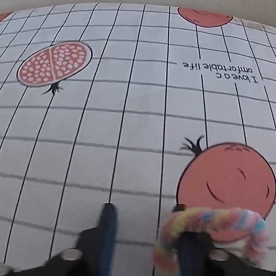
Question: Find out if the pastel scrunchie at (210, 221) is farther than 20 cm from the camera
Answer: No

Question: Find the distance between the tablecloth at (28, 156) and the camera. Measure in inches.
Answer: 5.7 in

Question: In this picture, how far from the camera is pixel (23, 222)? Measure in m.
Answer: 0.122 m

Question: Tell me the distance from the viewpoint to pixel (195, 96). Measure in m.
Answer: 0.171 m

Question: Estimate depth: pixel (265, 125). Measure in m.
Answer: 0.158 m

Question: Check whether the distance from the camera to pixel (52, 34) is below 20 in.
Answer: Yes

